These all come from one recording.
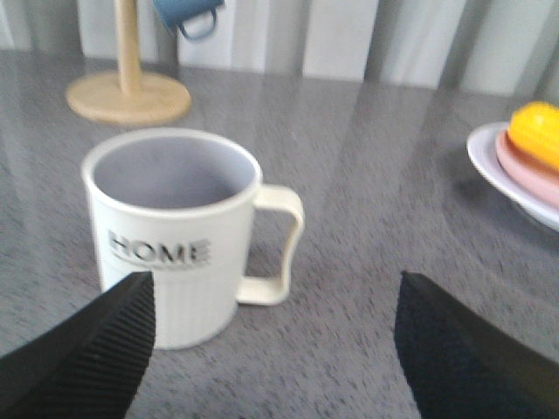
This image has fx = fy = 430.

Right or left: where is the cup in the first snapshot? left
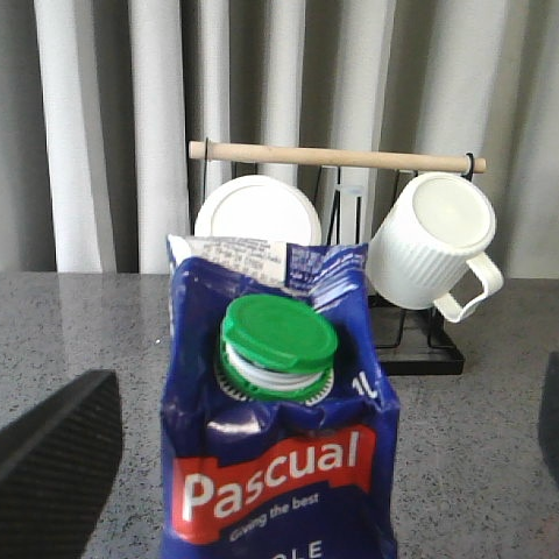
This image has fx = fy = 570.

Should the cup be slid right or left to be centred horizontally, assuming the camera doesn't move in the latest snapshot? left
